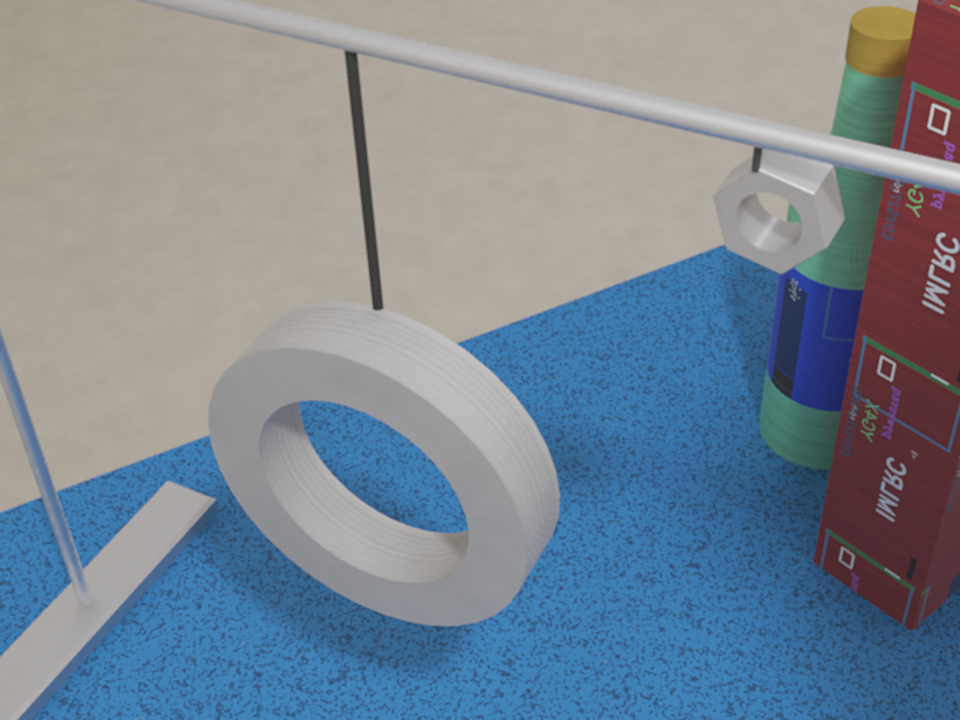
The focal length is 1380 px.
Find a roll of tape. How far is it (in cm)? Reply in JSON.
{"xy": [423, 408], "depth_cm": 39.3}
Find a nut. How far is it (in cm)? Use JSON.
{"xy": [768, 231], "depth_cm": 33.7}
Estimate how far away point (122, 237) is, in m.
2.37
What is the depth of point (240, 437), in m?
0.44
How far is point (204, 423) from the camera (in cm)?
200.5
